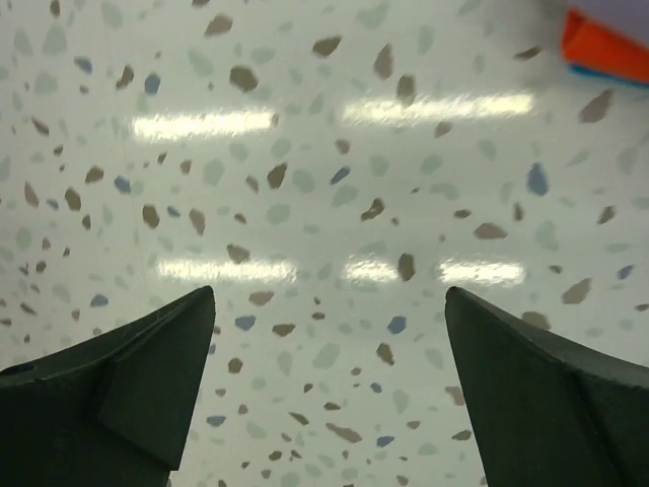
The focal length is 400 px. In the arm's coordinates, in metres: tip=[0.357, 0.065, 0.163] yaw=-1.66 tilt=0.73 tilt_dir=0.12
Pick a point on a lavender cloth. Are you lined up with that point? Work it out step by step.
Lavender cloth: pixel (623, 15)
Where the gripper would land if lowered vertically: (367, 242)
Error right in the picture ≈ 0.116 m
Error up in the picture ≈ 0.114 m
Picture right, in the arm's axes = (cos(yaw), sin(yaw)) = (cos(-1.66), sin(-1.66)) = (-0.089, -0.996)
Picture up, in the arm's axes = (-sin(yaw), cos(yaw)) = (0.996, -0.089)
Move = error right · picture right + error up · picture up = 0.116 · (-0.089, -0.996) + 0.114 · (0.996, -0.089) = (0.103, -0.126) m
Goal = tip + move = (0.357, 0.065) + (0.103, -0.126) = (0.460, -0.061) m
Distance to move = √(0.103² + (-0.126)²) = 0.163 m
Lined up (within 0.02 m)? 0.163 ≥ 0.02, so no
